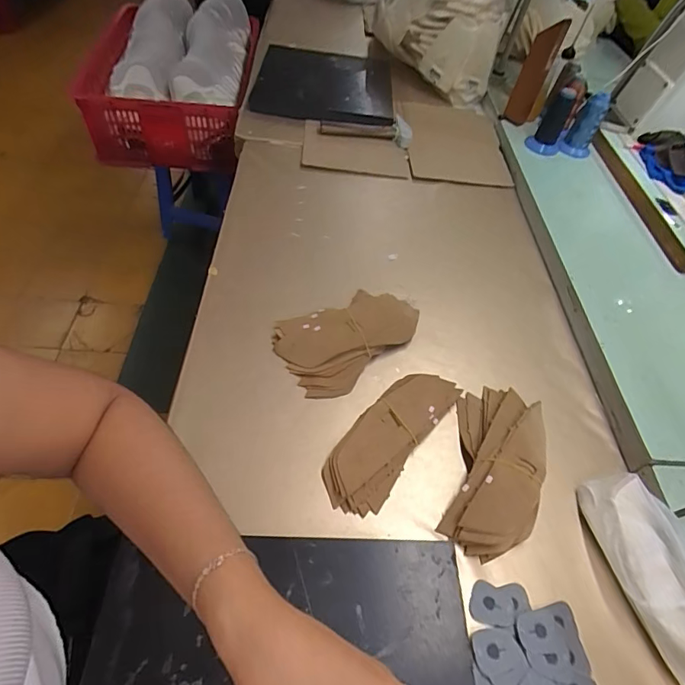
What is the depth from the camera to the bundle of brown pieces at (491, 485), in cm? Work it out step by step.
Edge pixels: (512, 389), (483, 563)
Real size parallel to the image plane ≈ 19.3 cm
Size in the image = √((512 − 483)² + (563 − 389)²) = 176 px
Focal length ≈ 440 px
Distance from the camera = focal length × real size ÷ size in the image = 440 × 19.3 ÷ 176 = 48.2 cm
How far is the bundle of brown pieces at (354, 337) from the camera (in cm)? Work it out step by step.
Edge pixels: (286, 366), (419, 313)
Real size parallel to the image plane ≈ 18.4 cm
Size in the image = √((419 − 286)² + (366 − 313)²) = 143 px
Distance from the camera = focal length × real size ÷ size in the image = 440 × 18.4 ÷ 143 = 56.6 cm
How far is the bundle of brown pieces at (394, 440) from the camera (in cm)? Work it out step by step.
Edge pixels: (429, 374), (335, 508)
Real size parallel to the image plane ≈ 18.4 cm
Size in the image = √((429 − 335)² + (508 − 374)²) = 164 px
Distance from the camera = focal length × real size ÷ size in the image = 440 × 18.4 ÷ 164 = 49.4 cm
